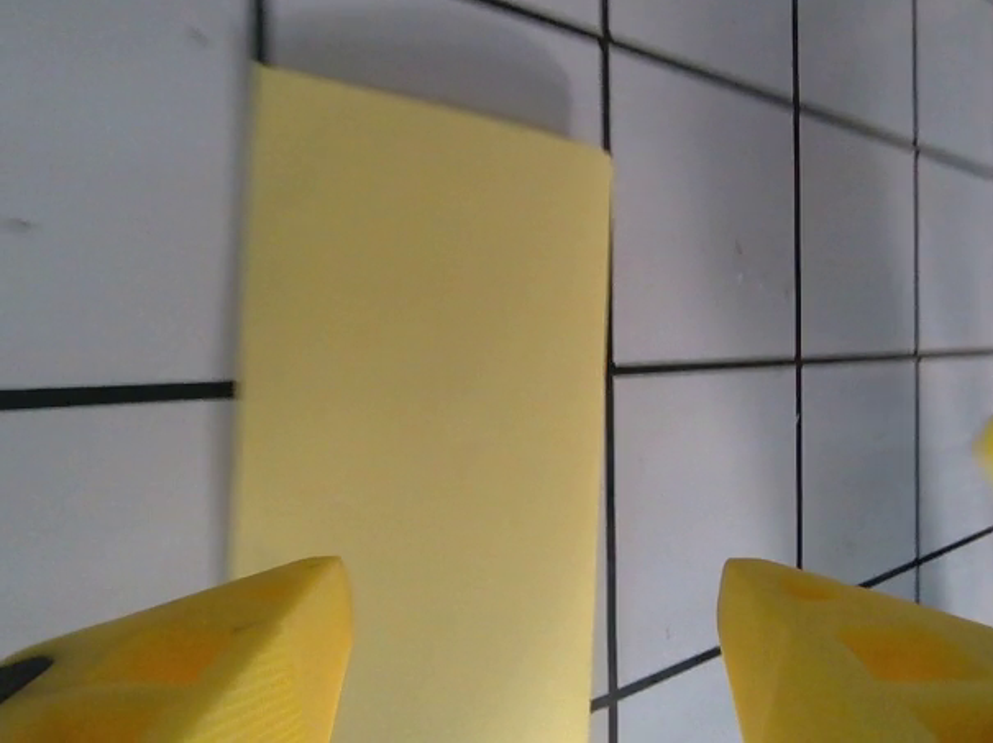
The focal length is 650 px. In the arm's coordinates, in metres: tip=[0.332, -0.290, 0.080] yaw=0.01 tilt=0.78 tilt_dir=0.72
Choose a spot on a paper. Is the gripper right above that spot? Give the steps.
Paper: at (419, 399)
Where the gripper would land: (347, 505)
Offset right in the picture ≈ 0.018 m
Offset up in the picture ≈ 0.025 m
Picture right, in the arm's axes = (cos(yaw), sin(yaw)) = (cos(0.01), sin(0.01)) = (1.000, 0.010)
Picture up, in the arm's axes = (-sin(yaw), cos(yaw)) = (-0.010, 1.000)
Move = offset right · picture right + offset up · picture up = 0.018 · (1.000, 0.010) + 0.025 · (-0.010, 1.000) = (0.018, 0.025) m
Target = tip + move = (0.332, -0.290) + (0.018, 0.025) = (0.350, -0.265) m
Length of the move = √(0.018² + 0.025²) = 0.031 m
Lined up (within 0.02 m)? 0.031 ≥ 0.02, so no
